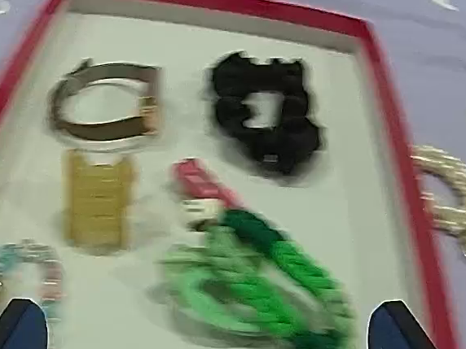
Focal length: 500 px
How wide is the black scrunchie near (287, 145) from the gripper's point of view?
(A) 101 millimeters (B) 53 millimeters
B
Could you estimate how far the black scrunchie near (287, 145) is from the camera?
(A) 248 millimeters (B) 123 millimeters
A
